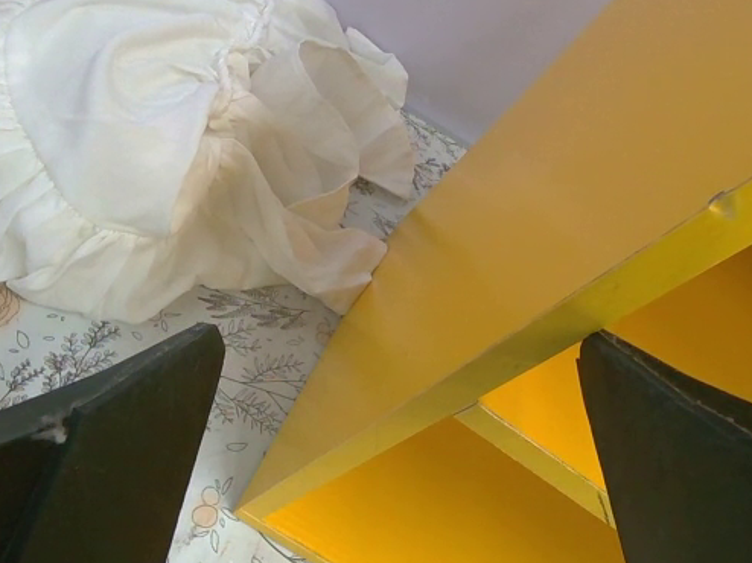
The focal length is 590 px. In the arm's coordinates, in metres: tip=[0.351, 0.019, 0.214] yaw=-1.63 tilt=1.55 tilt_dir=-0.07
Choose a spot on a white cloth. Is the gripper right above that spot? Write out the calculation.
White cloth: pixel (151, 122)
Spot straight below the gripper: (176, 524)
Error right in the image ≈ -0.073 m
Error up in the image ≈ 0.152 m
Image right, in the arm's axes = (cos(yaw), sin(yaw)) = (cos(-1.63), sin(-1.63)) = (-0.059, -0.998)
Image up, in the arm's axes = (-sin(yaw), cos(yaw)) = (0.998, -0.059)
Move = error right · image right + error up · image up = -0.073 · (-0.059, -0.998) + 0.152 · (0.998, -0.059) = (0.156, 0.064) m
Goal = tip + move = (0.351, 0.019) + (0.156, 0.064) = (0.507, 0.083) m
Distance to move = √(0.156² + 0.064²) = 0.169 m
Lined up (within 0.02 m)? 0.169 ≥ 0.02, so no
